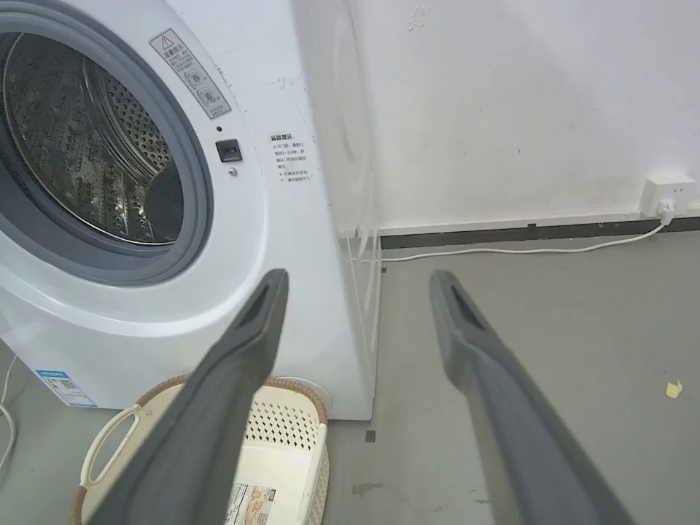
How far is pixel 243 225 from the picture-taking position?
40.7cm

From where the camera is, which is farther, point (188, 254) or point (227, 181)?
point (188, 254)

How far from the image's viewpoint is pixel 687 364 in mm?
604

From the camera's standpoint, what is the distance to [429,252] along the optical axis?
3.198 ft

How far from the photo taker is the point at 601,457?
1.678 ft

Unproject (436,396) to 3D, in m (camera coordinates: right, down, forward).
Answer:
(0.152, 0.236, 0.635)

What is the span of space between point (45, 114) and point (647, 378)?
1036 millimetres

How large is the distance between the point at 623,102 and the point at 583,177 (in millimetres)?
170

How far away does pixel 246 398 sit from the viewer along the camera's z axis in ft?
0.251

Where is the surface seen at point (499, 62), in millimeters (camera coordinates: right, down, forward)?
(304, -410, 719)

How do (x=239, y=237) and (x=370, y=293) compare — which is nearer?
(x=239, y=237)

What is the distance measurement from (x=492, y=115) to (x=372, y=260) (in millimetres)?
415

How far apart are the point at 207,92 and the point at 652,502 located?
727mm

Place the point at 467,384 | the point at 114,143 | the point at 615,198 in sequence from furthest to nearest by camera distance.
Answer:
the point at 615,198, the point at 114,143, the point at 467,384

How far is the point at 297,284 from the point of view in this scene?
0.421 meters

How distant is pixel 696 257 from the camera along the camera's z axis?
80.9 centimetres

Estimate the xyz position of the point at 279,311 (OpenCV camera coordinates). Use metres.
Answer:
(-0.019, 0.013, 0.097)

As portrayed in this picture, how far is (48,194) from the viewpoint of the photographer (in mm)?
519

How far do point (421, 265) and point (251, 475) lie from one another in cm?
61.1

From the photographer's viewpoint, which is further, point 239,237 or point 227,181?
point 239,237

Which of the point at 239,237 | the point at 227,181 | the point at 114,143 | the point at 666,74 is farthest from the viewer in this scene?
the point at 666,74

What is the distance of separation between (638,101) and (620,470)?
0.714 metres

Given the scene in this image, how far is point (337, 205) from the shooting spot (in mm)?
382
